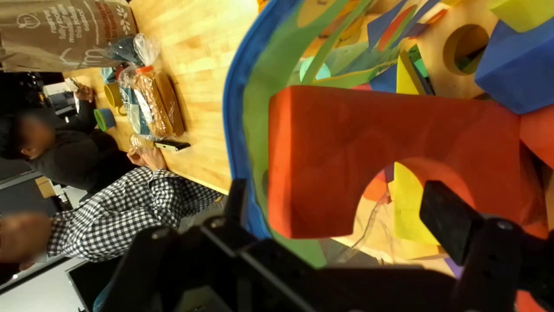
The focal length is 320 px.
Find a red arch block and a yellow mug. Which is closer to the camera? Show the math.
Red arch block: at (345, 131), depth ≈ 15.9 cm
Yellow mug: at (112, 87), depth ≈ 113.2 cm
Comparison: 15.9 < 113.2
Closer: red arch block
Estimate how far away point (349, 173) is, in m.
0.160
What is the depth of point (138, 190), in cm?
117.8
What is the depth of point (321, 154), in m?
0.155
